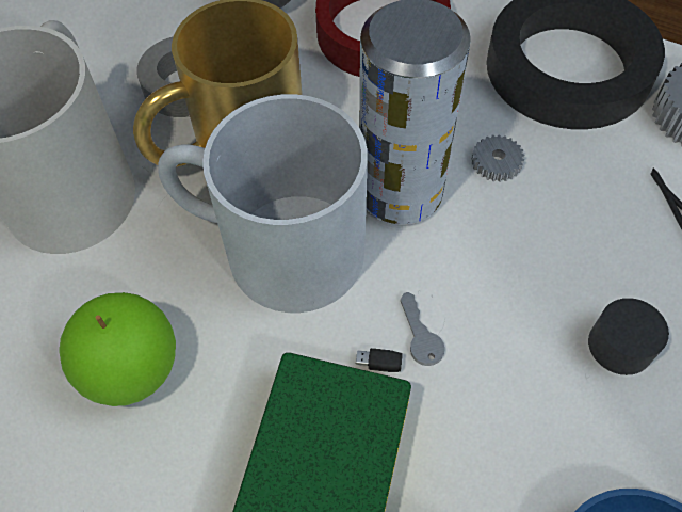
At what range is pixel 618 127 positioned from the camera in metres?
0.501

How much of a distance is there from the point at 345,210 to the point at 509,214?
0.142 metres

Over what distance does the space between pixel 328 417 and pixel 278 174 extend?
0.153 m

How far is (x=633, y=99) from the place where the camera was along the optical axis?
0.488 m

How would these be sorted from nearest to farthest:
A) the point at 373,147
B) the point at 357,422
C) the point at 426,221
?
the point at 357,422 < the point at 373,147 < the point at 426,221

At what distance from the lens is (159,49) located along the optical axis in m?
0.519

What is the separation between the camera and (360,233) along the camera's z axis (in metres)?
0.408

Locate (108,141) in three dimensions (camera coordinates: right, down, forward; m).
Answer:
(-0.134, -0.066, 0.425)

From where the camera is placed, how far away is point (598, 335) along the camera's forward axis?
40.5 centimetres

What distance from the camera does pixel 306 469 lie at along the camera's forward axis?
359 mm

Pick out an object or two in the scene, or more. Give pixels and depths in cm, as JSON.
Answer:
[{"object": "plug", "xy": [380, 360], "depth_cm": 40.9}, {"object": "can", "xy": [410, 105], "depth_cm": 36.7}]

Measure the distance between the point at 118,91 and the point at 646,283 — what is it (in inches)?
14.55

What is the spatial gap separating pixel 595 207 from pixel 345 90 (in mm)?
184

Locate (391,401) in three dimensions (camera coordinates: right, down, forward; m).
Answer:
(0.025, 0.073, 0.377)

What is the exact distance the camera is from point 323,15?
526 millimetres

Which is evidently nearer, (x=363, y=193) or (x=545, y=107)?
(x=363, y=193)

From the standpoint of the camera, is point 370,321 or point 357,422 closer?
point 357,422

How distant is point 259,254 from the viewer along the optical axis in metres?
0.381
